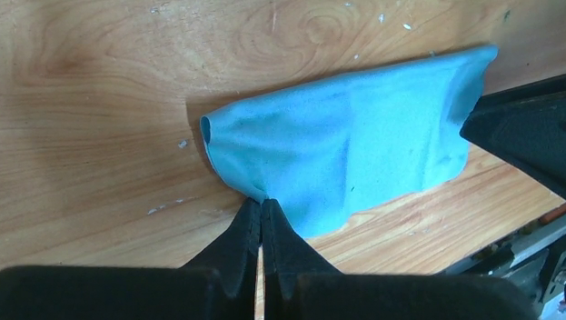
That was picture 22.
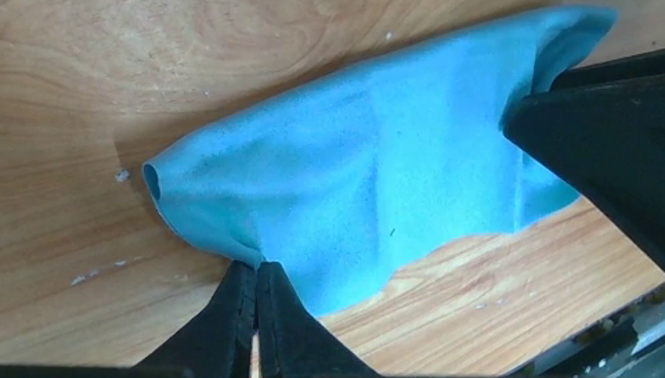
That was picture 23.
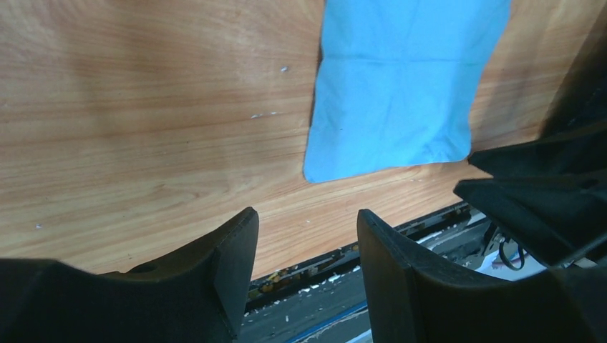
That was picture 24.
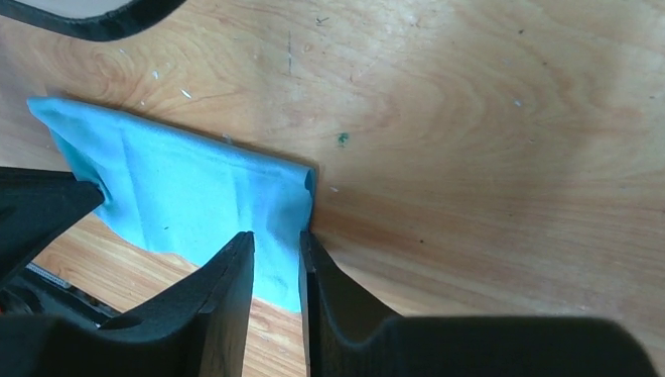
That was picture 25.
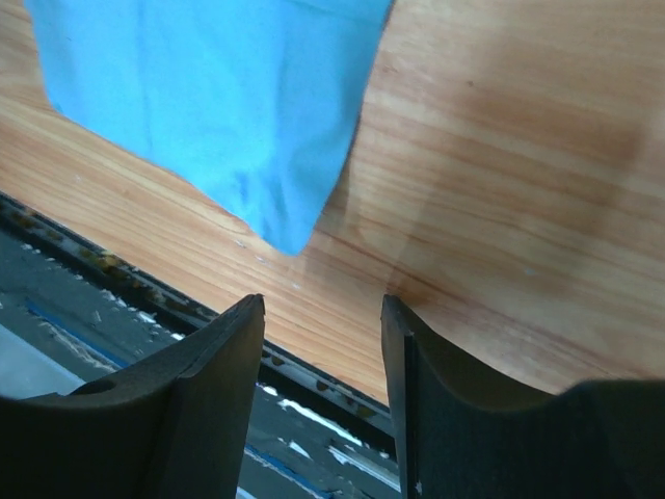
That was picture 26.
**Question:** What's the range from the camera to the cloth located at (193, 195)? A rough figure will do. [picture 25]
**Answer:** Approximately 17 centimeters.

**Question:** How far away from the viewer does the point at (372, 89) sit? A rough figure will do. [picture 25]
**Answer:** Approximately 11 centimeters.

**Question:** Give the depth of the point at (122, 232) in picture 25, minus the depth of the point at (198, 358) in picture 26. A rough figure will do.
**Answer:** 11 centimeters.

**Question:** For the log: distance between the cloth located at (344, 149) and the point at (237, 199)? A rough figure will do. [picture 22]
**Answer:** Approximately 5 centimeters.

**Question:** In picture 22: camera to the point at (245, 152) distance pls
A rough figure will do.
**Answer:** Approximately 13 centimeters.

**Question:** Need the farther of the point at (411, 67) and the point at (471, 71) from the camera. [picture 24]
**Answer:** The point at (471, 71).

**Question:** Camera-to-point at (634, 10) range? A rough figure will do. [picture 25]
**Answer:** Approximately 8 centimeters.

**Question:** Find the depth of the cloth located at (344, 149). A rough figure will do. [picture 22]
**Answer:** Approximately 16 centimeters.

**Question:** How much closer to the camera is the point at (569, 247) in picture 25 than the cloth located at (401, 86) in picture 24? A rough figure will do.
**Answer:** 8 centimeters.

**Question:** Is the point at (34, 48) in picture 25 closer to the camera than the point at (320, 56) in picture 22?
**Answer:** Nope.

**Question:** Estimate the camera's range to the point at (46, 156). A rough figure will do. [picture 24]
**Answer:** Approximately 11 centimeters.

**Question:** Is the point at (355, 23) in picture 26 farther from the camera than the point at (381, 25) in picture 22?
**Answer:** Nope.

